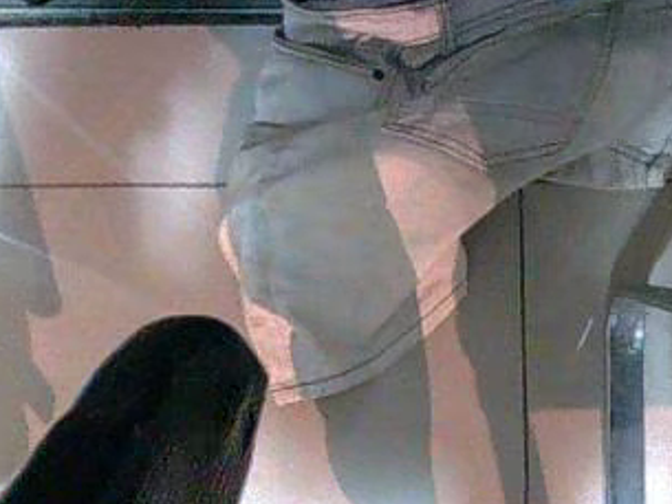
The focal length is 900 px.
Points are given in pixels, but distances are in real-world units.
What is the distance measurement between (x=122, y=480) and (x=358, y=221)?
1.696ft

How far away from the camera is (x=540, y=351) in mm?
635

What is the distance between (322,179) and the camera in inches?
23.22

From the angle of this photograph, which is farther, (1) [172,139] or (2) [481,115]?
(1) [172,139]

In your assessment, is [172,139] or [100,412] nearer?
[100,412]

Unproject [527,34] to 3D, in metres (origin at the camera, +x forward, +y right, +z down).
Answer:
(0.599, 0.130, -0.148)

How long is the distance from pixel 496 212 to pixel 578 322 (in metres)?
0.10

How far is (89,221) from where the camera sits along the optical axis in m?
0.69

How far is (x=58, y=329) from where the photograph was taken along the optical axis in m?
0.69

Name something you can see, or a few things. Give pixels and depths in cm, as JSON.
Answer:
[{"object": "tiled floor", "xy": [53, 137], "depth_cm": 71.1}]

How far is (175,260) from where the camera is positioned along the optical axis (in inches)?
26.55

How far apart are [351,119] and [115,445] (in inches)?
21.04

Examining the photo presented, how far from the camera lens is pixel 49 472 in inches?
2.84

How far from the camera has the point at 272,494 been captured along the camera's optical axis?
650 mm

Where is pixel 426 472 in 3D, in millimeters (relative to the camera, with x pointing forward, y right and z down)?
(636, 65, 160)

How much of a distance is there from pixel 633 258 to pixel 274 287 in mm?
261

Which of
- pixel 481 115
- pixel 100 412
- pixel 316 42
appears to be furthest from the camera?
pixel 316 42

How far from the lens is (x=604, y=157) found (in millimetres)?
619
